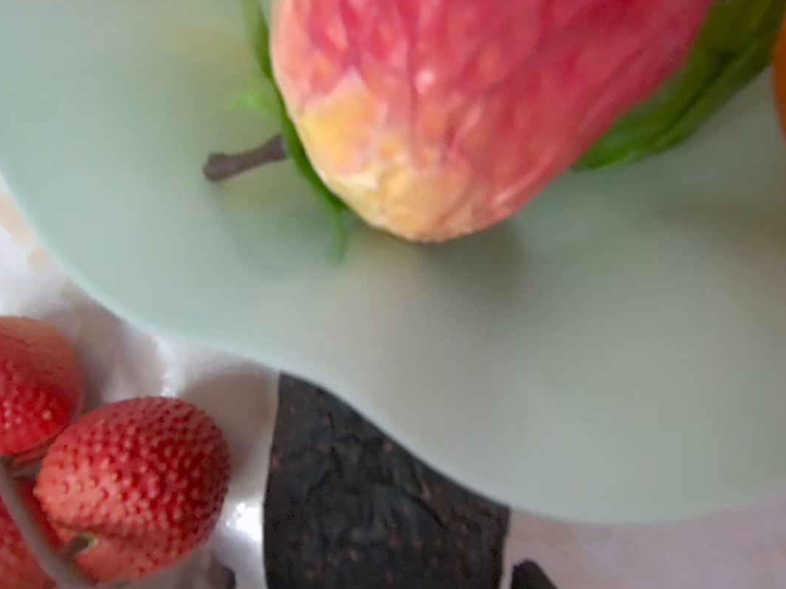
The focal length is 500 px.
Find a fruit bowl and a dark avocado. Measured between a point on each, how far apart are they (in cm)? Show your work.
Fruit bowl: pixel (722, 326), depth ~ 7.4 cm
Dark avocado: pixel (385, 542), depth ~ 8.0 cm
Difference in the image plane ~ 6.0 cm
Depth difference = 8.0 - 7.4 = 0.6 cm
Straight-line distance = sqrt(difference in the image plane**2 + depth difference**2) = sqrt(6.0**2 + 0.6**2) = 6.0 cm
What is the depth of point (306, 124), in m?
0.067
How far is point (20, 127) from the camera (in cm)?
7.5
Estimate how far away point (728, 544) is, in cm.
11.8
